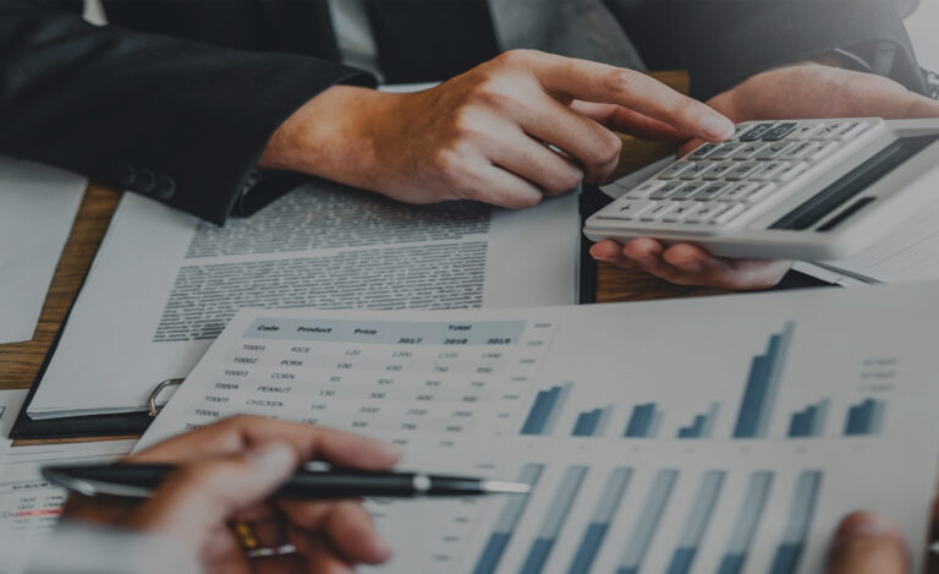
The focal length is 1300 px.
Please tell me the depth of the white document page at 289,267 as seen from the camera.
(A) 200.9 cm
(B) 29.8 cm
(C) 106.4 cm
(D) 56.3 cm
D
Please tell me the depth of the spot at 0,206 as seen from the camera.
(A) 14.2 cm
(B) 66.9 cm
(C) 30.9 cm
B
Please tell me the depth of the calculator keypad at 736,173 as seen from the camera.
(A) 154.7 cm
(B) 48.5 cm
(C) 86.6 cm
B
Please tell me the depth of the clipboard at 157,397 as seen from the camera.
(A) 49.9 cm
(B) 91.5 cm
A
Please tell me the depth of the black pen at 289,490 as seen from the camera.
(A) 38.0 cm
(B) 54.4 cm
A
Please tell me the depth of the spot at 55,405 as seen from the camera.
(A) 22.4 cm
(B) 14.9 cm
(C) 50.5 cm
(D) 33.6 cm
C
